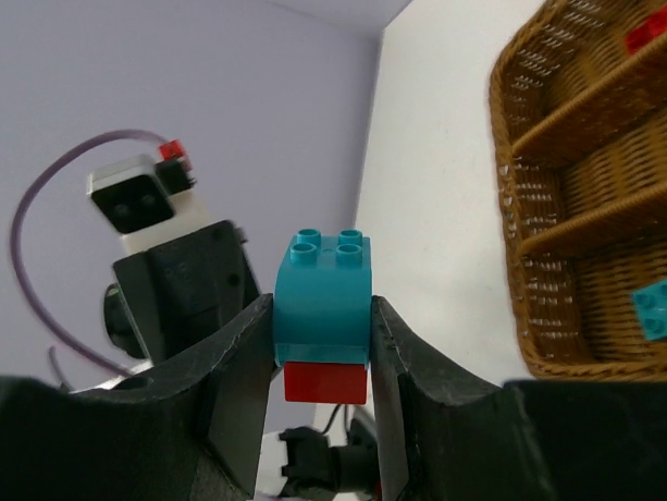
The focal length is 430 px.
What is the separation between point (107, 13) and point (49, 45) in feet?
0.361

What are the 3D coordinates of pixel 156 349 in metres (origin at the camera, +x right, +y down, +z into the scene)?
(-0.103, 0.057, 0.248)

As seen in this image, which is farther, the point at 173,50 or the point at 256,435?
the point at 173,50

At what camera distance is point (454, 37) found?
581 millimetres

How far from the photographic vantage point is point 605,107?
291mm

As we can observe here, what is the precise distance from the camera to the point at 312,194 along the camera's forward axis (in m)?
0.874

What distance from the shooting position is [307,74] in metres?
0.854

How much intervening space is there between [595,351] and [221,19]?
0.812 meters

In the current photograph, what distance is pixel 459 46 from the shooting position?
563 mm

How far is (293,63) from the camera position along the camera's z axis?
84.4 cm

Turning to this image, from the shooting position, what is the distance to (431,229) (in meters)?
0.577

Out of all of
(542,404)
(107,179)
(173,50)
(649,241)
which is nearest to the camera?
(542,404)

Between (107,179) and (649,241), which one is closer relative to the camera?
(107,179)

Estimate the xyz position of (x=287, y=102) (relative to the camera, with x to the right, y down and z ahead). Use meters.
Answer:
(-0.090, -0.292, 0.846)

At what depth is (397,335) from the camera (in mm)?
102

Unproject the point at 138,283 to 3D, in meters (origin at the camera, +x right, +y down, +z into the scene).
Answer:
(-0.116, 0.020, 0.255)

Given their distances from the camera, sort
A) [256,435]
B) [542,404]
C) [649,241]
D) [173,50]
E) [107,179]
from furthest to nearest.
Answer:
1. [173,50]
2. [649,241]
3. [107,179]
4. [256,435]
5. [542,404]

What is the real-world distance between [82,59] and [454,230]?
691 mm

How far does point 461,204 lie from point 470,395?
0.476m

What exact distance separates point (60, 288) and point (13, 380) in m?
0.829

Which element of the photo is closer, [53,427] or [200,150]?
[53,427]

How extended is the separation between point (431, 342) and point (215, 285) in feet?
1.159

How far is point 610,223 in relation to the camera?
27.1cm
